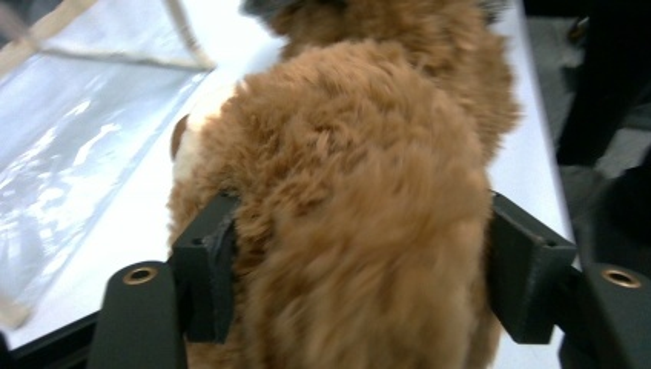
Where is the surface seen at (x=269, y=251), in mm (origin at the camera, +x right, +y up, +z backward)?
(-13, -16, -78)

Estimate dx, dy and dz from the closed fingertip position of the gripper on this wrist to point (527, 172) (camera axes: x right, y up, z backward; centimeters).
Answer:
(13.2, 1.6, -11.8)

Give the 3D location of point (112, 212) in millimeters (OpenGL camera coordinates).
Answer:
(-148, -20, -230)

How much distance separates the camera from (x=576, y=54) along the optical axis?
1320 millimetres

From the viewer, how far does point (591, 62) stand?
38.0 cm

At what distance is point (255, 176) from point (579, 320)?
2.99 inches

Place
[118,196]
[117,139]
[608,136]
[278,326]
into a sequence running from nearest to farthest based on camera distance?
[278,326]
[118,196]
[117,139]
[608,136]

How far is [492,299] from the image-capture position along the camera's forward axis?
0.084 m

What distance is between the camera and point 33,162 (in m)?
0.261

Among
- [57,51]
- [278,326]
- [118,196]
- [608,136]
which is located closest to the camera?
[278,326]

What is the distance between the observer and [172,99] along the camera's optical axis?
296 millimetres

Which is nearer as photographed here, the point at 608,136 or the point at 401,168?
the point at 401,168

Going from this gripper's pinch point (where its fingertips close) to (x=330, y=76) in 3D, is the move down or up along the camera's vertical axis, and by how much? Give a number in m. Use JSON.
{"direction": "up", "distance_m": 0.038}

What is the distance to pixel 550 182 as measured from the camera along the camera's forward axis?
0.744 feet

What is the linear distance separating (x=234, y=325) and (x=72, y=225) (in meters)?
0.212

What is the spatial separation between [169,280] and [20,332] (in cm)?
19.9

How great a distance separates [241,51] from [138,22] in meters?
0.137

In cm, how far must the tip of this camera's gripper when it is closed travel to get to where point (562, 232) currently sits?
16.6

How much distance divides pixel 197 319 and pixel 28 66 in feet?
1.341

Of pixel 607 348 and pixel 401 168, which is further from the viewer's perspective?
pixel 401 168

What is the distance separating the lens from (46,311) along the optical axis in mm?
193

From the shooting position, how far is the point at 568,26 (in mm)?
1434

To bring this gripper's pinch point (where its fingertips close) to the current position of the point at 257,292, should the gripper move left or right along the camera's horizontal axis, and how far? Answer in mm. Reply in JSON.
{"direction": "left", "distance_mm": 25}

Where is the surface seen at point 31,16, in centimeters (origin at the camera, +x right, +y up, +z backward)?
(-28.3, 16.2, -31.9)

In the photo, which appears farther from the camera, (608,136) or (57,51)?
(608,136)

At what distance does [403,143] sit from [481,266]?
0.120 feet

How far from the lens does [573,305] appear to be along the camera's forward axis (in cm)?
6.6
